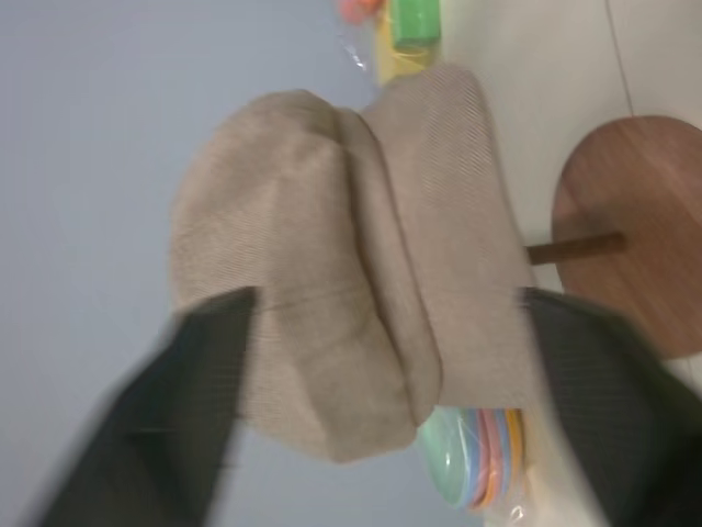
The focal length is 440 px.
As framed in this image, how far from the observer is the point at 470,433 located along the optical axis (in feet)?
1.396

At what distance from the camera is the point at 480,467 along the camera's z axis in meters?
0.427

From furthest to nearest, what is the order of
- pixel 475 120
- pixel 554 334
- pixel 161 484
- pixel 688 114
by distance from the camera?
pixel 688 114, pixel 475 120, pixel 554 334, pixel 161 484

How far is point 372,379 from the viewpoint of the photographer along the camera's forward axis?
0.573 feet

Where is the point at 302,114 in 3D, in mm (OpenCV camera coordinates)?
(-22, -67, 193)

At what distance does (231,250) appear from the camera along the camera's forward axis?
18.0 cm

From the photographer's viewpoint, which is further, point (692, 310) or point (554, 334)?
point (692, 310)

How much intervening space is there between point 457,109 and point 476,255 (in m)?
0.055

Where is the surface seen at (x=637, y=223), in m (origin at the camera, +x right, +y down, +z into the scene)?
(0.161, -0.024, 0.241)

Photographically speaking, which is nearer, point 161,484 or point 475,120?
point 161,484

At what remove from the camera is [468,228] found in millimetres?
160

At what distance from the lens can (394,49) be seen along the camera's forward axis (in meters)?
0.516

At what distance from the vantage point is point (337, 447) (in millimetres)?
177

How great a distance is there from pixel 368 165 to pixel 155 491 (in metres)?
0.145

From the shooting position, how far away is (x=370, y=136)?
19.2 centimetres

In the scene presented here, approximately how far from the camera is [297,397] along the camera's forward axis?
0.170 meters

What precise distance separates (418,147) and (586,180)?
0.550 feet

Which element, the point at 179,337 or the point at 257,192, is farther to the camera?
the point at 257,192

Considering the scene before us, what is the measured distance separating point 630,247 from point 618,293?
0.103 feet

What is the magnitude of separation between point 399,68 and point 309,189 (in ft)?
1.378

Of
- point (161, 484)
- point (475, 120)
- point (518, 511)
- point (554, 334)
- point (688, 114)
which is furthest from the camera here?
point (518, 511)

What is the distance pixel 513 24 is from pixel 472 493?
0.445 m

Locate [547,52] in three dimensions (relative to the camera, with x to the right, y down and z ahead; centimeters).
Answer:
(14.3, -15.6, 31.2)
